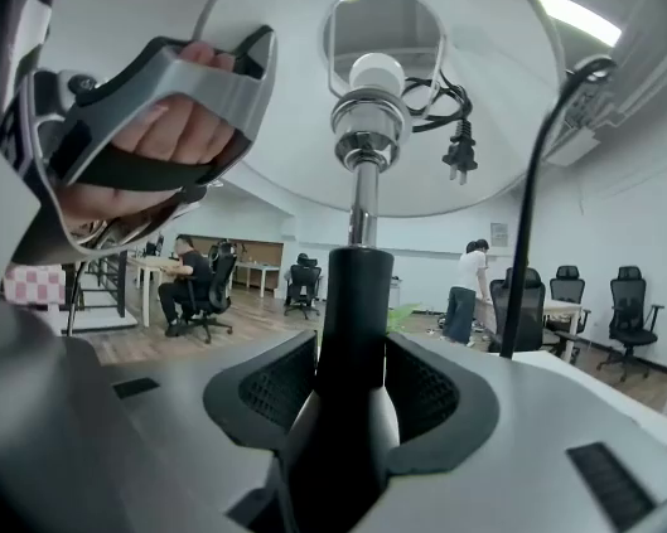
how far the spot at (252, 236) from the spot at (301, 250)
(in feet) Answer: 4.7
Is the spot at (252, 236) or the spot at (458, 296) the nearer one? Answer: spot at (458, 296)
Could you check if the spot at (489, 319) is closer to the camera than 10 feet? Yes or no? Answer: yes
